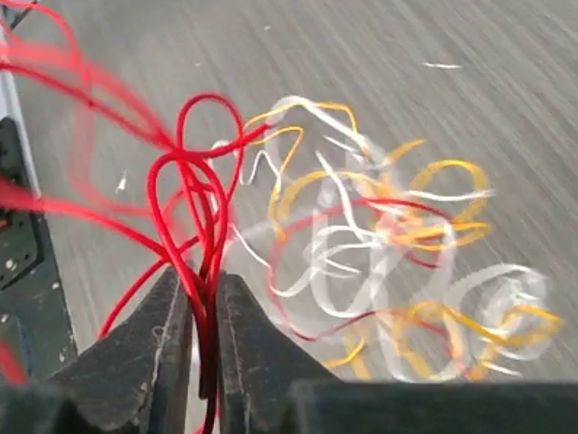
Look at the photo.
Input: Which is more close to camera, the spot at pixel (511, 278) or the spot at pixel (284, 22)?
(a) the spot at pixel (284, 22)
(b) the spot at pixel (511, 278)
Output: (b) the spot at pixel (511, 278)
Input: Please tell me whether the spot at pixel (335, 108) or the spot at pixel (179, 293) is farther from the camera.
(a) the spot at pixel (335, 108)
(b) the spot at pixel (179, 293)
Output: (a) the spot at pixel (335, 108)
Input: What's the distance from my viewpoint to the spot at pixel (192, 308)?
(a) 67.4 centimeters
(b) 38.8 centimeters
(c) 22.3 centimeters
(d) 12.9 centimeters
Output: (d) 12.9 centimeters
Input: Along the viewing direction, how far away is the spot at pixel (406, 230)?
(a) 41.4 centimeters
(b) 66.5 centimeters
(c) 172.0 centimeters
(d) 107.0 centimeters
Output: (a) 41.4 centimeters
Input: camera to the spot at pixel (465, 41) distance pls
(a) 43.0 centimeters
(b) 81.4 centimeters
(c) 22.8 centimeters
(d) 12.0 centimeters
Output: (a) 43.0 centimeters
